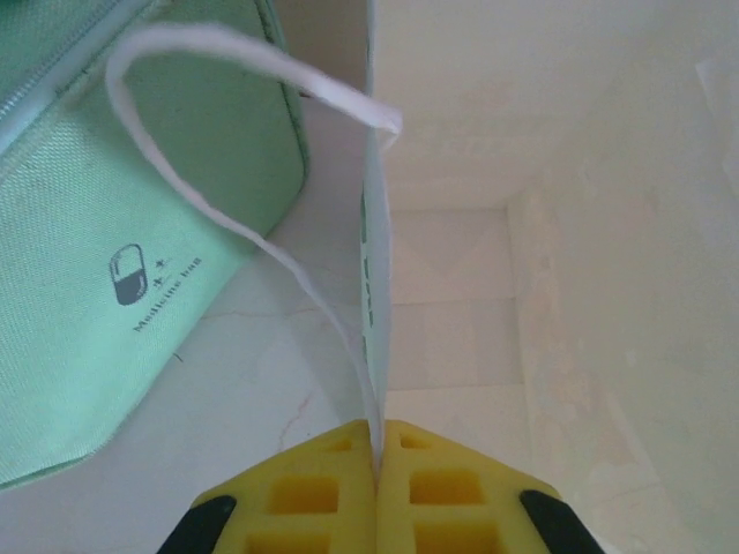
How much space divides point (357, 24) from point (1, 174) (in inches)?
10.15

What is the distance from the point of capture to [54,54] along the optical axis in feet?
0.411

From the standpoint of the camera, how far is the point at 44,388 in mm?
204

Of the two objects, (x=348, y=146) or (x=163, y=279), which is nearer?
(x=163, y=279)

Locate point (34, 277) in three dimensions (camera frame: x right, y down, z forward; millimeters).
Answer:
(-116, 0, 155)

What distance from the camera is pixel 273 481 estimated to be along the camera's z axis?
0.223ft

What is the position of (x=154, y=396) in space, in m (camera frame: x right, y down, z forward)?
(-0.157, 0.087, 0.328)

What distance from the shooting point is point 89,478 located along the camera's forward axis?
12.47 inches

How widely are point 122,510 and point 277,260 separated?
0.206 m

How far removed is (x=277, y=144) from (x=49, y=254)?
0.133 metres

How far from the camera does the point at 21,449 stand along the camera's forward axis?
0.724ft

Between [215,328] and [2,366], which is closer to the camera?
[2,366]

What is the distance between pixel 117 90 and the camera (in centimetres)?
13.3

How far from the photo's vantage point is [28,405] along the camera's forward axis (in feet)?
0.660

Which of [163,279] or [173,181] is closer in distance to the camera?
[173,181]

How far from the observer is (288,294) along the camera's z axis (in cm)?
34.5

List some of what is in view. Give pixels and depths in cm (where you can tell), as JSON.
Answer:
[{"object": "light green medicine bag", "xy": [116, 242], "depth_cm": 18.4}, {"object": "white paper bag", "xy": [377, 266]}]

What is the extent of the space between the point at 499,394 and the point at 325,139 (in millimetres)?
241
